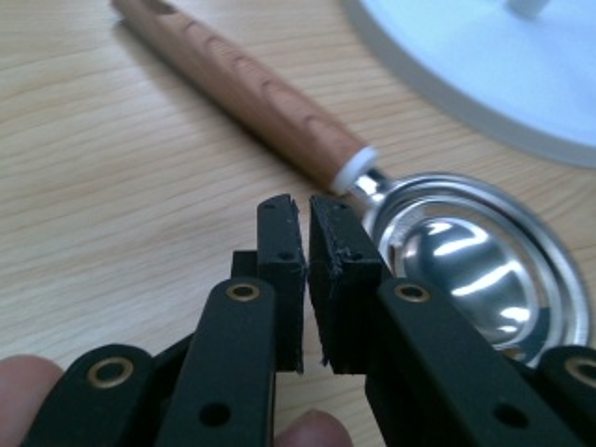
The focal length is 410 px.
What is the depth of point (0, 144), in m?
0.126
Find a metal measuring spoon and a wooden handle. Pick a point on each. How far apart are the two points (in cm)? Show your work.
Metal measuring spoon: at (462, 241), depth ≈ 13.6 cm
Wooden handle: at (265, 103), depth ≈ 13.4 cm
Difference across the image ≈ 8.1 cm
Depth difference = 13.6 - 13.4 = 0.2 cm
Total distance = √(difference across the image² + depth difference²) = √(8.1² + 0.2²) = 8.1 cm
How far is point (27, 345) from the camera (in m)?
0.099
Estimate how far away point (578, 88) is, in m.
0.197
